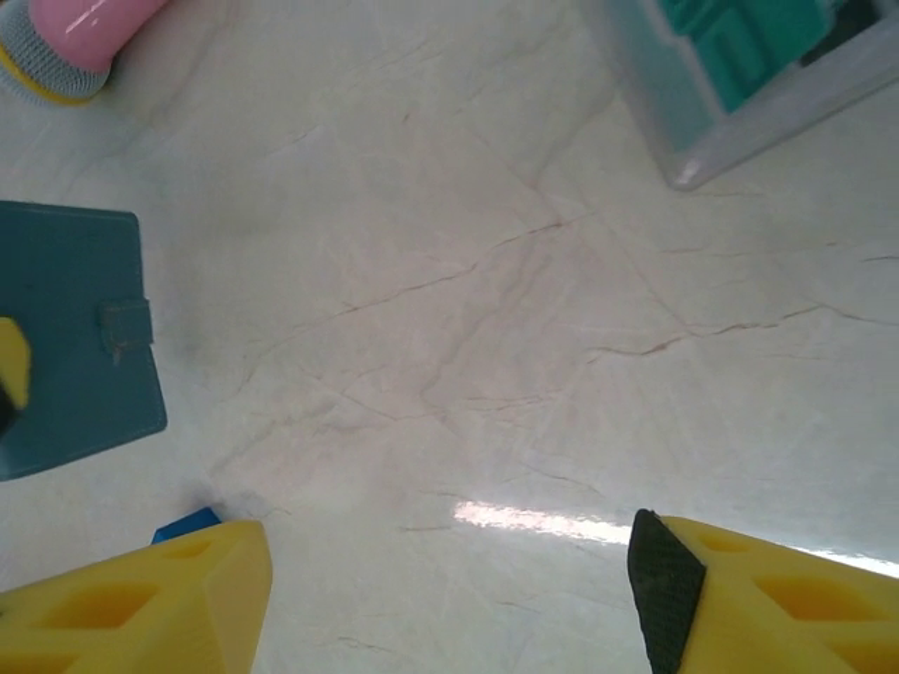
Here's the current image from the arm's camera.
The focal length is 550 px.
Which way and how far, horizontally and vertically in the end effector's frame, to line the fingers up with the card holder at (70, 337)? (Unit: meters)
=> Left 0.154 m, then down 0.026 m
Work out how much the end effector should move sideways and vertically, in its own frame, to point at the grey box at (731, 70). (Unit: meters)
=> Right 0.068 m, then up 0.072 m
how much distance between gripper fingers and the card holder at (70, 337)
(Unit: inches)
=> ~8.1 in
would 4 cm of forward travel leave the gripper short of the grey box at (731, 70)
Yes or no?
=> Yes
